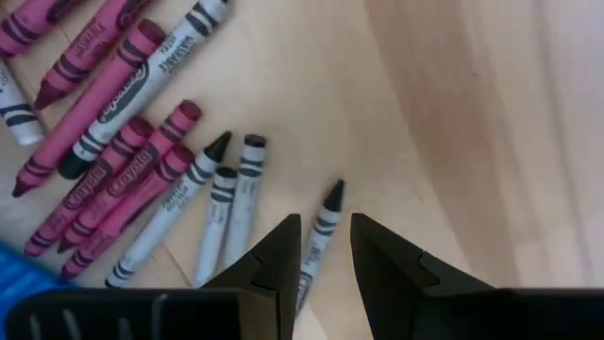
Question: Does nudging the grey crayon at pixel column 330, row 213 on its right side, as the camera sees it, move it closer or farther, relative to the white-grey crayon at pixel column 225, row 178?
Answer: closer

Question: Which horizontal direction in the image must a gripper holding the white-grey crayon at pixel column 225, row 178 go to deliver it to the grey crayon at pixel column 330, row 213, right or left?
Answer: right

